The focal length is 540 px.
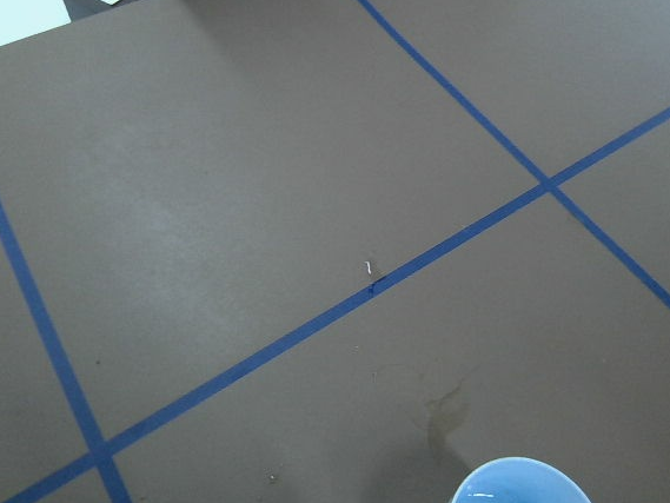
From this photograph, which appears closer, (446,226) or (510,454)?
(510,454)

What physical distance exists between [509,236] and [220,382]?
255 millimetres

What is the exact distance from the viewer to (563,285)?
16.66 inches

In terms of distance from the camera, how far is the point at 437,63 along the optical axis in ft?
1.823

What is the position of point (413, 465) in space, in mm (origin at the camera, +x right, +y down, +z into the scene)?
(50, 136, 342)

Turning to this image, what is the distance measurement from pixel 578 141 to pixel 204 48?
372 mm

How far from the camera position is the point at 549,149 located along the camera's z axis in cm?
50.3

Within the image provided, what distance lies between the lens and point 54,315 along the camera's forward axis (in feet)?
1.242

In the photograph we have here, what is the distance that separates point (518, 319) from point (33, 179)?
397 mm

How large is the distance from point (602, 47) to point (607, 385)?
0.393 meters

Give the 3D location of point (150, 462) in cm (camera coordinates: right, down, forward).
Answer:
(-11.3, 12.9, 33.1)

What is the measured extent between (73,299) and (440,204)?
0.963ft

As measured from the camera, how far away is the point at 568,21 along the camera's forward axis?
2.004 ft

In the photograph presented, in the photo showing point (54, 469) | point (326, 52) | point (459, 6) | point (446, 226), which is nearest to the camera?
point (54, 469)

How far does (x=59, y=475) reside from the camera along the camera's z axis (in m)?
0.324

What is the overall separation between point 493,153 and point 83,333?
0.369 meters

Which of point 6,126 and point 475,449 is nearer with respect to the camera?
point 475,449

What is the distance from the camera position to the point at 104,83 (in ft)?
1.655

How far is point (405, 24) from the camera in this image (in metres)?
0.586

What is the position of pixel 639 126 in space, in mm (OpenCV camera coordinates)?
(298, -122, 529)

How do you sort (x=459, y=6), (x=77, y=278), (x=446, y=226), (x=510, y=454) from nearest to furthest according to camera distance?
1. (x=510, y=454)
2. (x=77, y=278)
3. (x=446, y=226)
4. (x=459, y=6)

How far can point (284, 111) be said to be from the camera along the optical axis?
1.647 ft
